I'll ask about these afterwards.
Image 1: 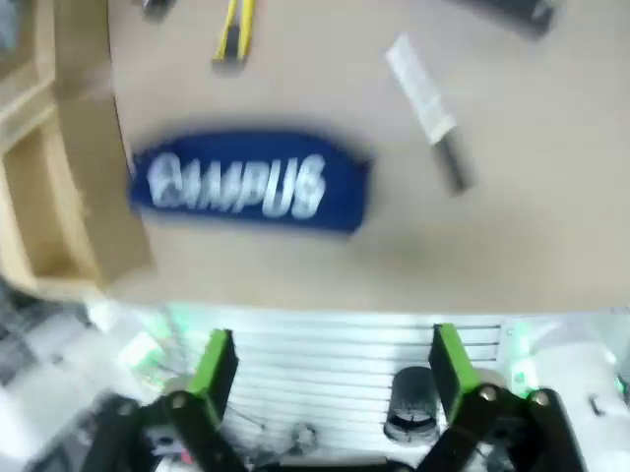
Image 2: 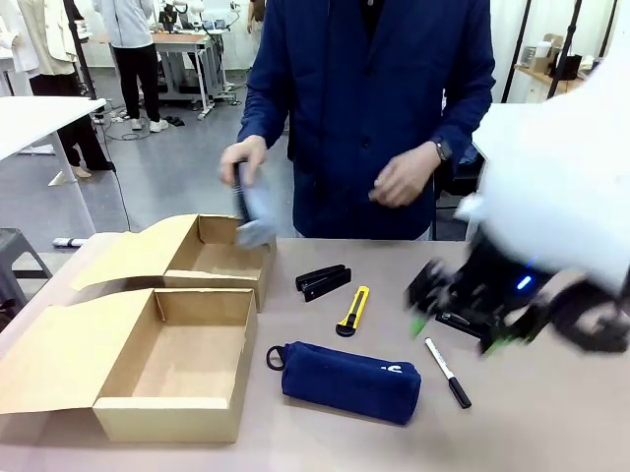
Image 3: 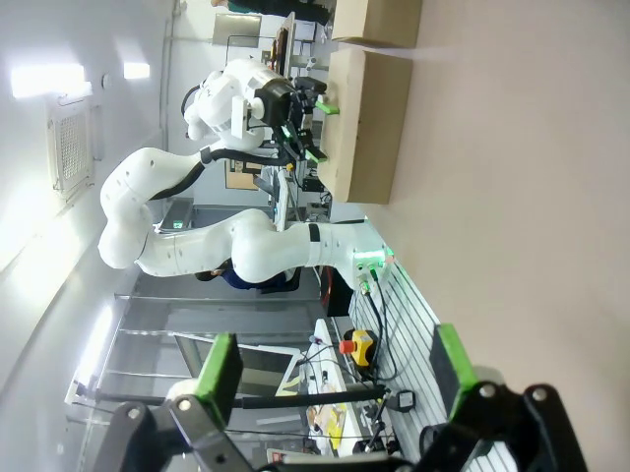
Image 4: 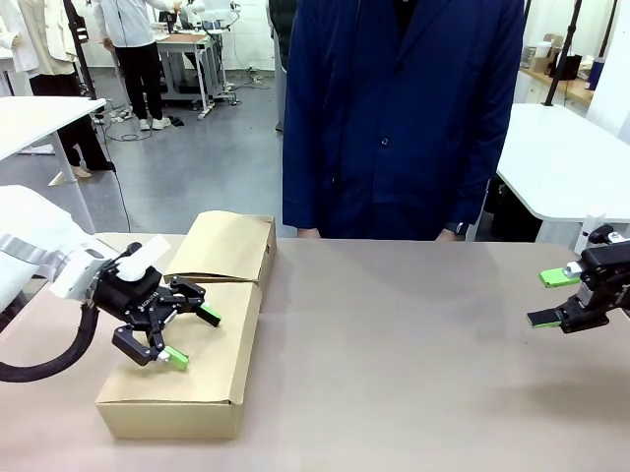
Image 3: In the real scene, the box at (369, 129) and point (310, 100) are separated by 13.4 cm, point to point.
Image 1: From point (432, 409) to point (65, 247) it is 58.1 cm.
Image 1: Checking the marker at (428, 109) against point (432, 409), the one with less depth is the marker at (428, 109).
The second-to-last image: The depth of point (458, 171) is 38.1 cm.
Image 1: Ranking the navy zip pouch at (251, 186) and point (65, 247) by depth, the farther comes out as point (65, 247).
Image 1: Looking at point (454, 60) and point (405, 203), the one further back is point (405, 203).
